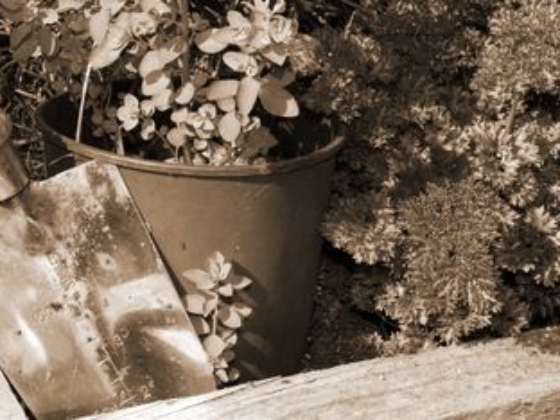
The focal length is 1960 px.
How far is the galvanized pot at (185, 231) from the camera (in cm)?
83.4
